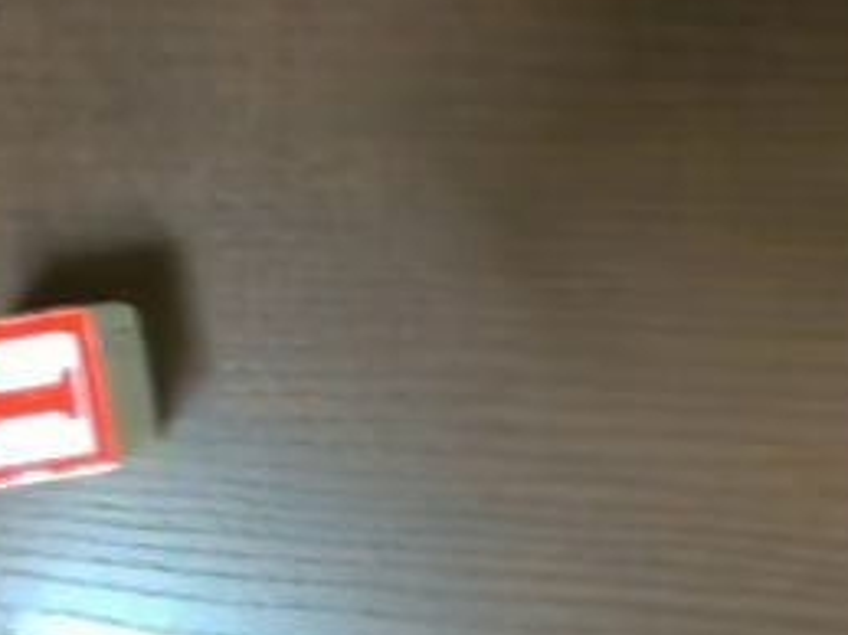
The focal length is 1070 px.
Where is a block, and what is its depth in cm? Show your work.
Location: (44, 374)
Opposite edges: (33, 317), (58, 475)
Apparent size = sqrt((58 - 33)**2 + (475 - 317)**2) = 160 px
Real size ~ 2.9 cm
Distance = focal length * real size / apparent size = 1070 * 2.9 / 160 = 19.4 cm
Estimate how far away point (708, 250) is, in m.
0.216
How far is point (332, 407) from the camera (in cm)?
22.1
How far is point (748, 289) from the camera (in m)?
0.216
